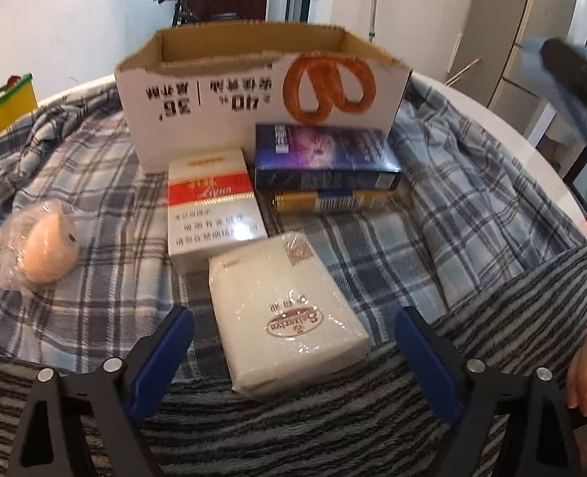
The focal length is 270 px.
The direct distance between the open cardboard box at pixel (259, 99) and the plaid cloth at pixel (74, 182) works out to 18.7 cm.
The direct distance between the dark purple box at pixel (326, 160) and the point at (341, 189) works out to 2.3 cm.
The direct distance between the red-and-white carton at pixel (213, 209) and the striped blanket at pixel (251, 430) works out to 11.8 cm.
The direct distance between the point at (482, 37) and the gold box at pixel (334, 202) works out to 185.9 cm.
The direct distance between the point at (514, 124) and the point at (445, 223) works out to 187.3 cm.
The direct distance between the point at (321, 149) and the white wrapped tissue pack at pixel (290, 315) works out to 10.8 cm.
